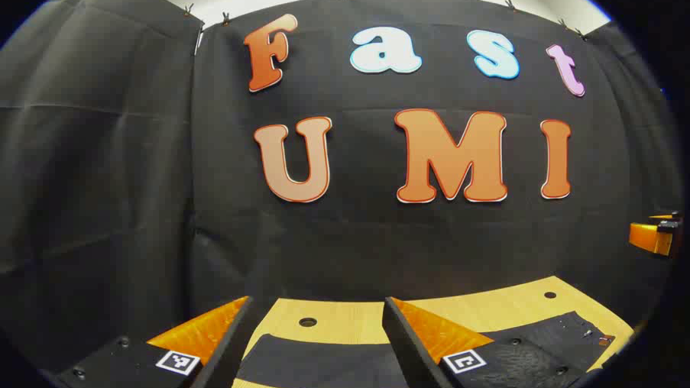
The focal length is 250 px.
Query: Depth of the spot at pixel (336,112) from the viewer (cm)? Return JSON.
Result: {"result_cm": 66}
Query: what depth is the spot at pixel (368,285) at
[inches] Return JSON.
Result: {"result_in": 28}
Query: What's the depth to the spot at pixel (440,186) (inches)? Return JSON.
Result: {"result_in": 24}
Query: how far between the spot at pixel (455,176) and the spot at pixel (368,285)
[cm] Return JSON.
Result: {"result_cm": 44}
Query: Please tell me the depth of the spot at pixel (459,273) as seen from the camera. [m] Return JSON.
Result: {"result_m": 0.63}
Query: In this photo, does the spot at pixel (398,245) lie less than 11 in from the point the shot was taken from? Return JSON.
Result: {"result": false}
